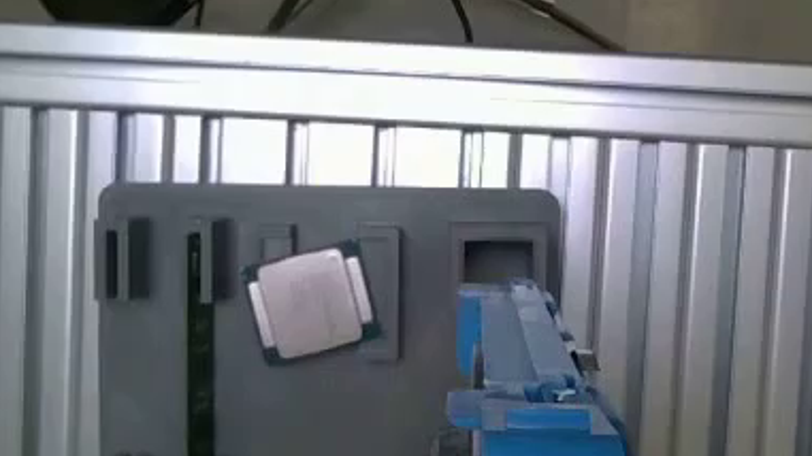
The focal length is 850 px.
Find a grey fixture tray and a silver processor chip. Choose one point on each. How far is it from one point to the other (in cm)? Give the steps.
Grey fixture tray: pixel (158, 422), depth ≈ 37.2 cm
Silver processor chip: pixel (310, 303), depth ≈ 36.4 cm
Offset across the image ≈ 8.7 cm
Depth offset = 37.2 - 36.4 = 0.8 cm
Straight-line distance = sqrt(offset across the image^2 + depth offset^2) = sqrt(8.7^2 + 0.8^2) = 8.7 cm
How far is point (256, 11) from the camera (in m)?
1.15
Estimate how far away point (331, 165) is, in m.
0.39
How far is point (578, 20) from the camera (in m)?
1.16
